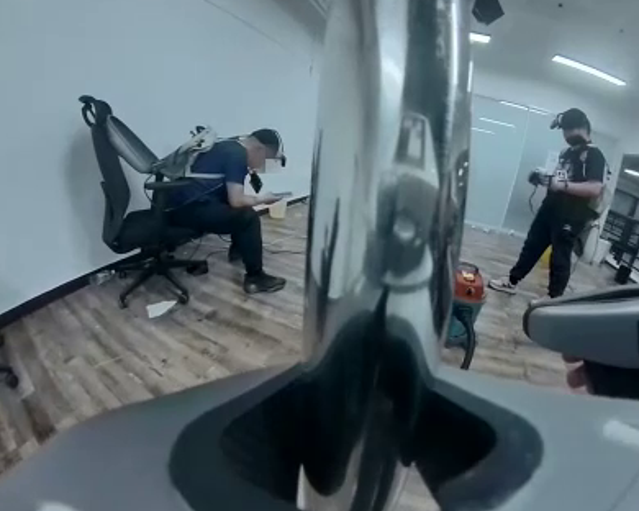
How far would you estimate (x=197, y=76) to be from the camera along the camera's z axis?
1697 millimetres

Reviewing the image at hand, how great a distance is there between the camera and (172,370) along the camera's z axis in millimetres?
1009

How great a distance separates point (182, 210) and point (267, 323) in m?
0.802

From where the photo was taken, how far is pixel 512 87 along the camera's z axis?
3012mm

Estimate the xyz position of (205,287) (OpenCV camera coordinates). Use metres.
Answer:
(-0.779, 0.221, 1.638)

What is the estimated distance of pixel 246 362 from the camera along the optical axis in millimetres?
1119

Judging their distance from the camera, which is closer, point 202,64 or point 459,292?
point 459,292

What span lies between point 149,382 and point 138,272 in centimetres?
104.1

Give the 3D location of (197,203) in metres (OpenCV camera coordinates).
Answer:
(-0.701, -0.287, 1.340)

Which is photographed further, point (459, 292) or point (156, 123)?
point (156, 123)

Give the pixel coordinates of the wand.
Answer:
[389, 148]

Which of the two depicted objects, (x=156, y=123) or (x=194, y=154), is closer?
(x=194, y=154)

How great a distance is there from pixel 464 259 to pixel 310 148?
284.7 cm

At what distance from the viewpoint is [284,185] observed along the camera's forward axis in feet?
11.397

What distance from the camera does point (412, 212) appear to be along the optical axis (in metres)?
0.065

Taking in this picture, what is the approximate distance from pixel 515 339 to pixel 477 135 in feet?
12.812

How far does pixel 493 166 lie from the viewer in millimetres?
3677

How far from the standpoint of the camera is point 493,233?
3.814 meters
